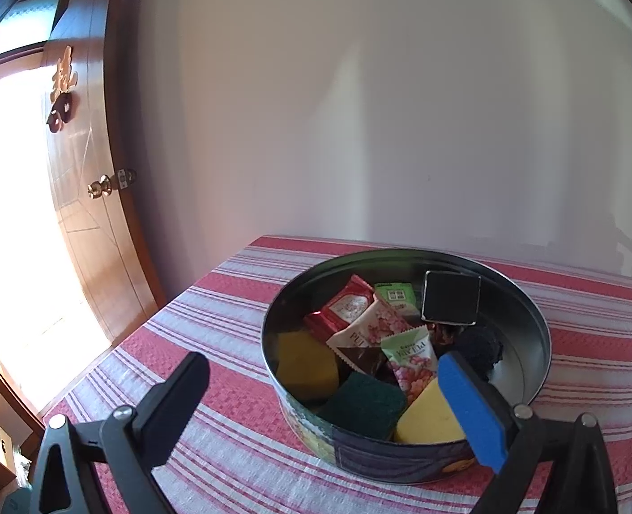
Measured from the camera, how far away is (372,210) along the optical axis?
1.745ft

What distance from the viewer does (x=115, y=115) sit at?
1.908 feet

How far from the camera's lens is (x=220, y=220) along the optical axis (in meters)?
0.712

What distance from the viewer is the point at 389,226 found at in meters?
0.530

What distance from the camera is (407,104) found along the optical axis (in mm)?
411

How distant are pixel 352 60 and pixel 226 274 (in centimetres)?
46.6

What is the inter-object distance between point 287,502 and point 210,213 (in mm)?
706

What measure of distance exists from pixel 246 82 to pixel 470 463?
704 millimetres

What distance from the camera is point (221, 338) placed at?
1.078ft

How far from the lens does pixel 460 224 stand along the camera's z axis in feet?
1.526

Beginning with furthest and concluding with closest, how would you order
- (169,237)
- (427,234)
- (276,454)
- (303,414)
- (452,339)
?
(169,237), (427,234), (452,339), (276,454), (303,414)

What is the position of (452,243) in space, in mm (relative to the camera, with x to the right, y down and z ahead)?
(264, -29, 488)

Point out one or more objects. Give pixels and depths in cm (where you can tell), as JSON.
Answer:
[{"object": "black box", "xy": [451, 298], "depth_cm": 23.6}, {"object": "wooden door", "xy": [84, 219]}, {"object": "green-topped snack packet", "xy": [408, 359], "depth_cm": 21.5}, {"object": "white-and-brown snack packet", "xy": [369, 334], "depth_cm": 23.0}, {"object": "round dark cookie tin", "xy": [420, 464], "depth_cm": 12.3}, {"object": "red packet", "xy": [346, 305], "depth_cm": 26.9}]

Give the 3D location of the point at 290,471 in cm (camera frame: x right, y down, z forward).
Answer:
(-2.1, 16.7, 16.7)

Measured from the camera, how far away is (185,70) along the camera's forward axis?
1.788 feet

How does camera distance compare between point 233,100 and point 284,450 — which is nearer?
point 284,450

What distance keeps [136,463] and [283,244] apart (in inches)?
21.98

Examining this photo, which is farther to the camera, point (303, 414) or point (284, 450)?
point (284, 450)
